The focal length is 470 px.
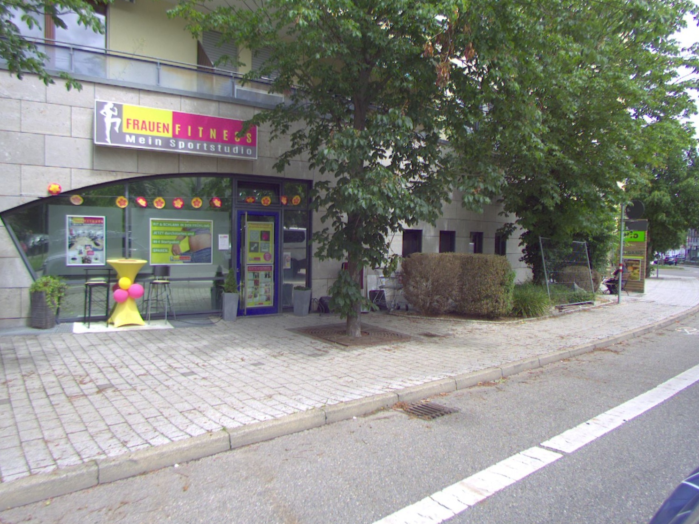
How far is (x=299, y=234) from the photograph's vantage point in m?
10.4

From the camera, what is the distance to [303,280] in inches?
420

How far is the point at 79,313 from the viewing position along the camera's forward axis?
8.40 metres

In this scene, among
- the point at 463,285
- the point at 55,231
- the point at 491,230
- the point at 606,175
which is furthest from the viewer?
the point at 491,230

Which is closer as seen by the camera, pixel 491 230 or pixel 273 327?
pixel 273 327

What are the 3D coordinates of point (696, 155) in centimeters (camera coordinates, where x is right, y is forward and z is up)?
(2169, 3034, 641)

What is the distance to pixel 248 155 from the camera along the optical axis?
9237 millimetres

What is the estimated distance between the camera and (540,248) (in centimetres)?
1376

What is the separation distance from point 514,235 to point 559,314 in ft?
15.9

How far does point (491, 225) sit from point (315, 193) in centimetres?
826

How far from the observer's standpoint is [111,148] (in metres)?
8.17

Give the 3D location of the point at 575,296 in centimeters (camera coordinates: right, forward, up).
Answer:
(704, 1500, -103)

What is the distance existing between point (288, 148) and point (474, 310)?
5.41 meters

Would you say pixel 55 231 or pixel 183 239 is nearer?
pixel 55 231

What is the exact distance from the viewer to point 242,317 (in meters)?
9.41

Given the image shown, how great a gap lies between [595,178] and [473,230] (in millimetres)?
3680

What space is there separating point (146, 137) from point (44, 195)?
6.53 feet

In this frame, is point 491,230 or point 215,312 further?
point 491,230

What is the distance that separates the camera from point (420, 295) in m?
10.7

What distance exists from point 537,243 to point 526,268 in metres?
3.37

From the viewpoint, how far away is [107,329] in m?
7.62

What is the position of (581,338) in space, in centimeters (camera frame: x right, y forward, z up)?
(417, 869, -132)

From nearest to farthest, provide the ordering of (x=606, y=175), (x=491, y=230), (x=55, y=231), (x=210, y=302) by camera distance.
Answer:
(x=55, y=231) < (x=210, y=302) < (x=606, y=175) < (x=491, y=230)
